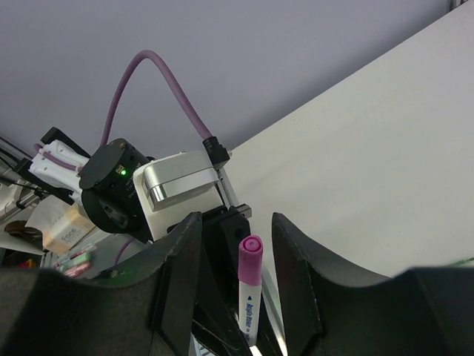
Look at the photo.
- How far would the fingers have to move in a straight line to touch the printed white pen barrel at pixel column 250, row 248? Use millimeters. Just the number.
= 16
